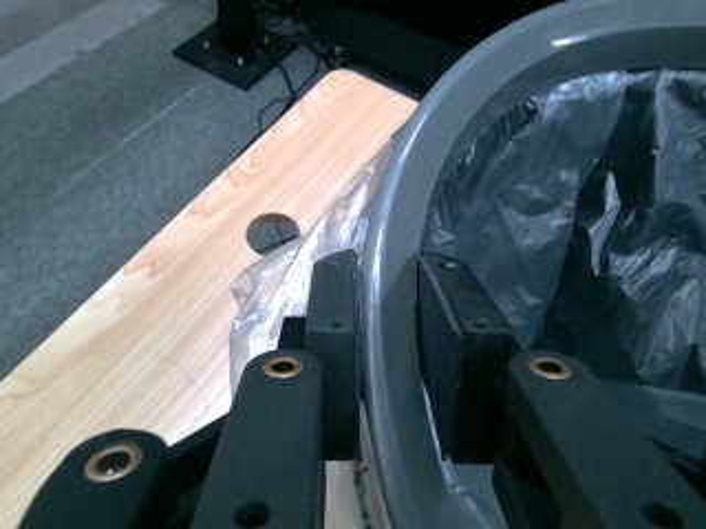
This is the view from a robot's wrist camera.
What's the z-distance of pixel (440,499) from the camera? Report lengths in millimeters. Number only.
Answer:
81
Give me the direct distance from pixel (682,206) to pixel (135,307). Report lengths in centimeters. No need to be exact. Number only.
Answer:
37
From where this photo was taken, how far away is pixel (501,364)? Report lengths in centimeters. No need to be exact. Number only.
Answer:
8
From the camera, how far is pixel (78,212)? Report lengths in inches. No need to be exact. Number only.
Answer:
47
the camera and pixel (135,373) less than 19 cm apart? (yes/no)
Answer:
No
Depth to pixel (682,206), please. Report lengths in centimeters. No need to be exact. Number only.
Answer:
20
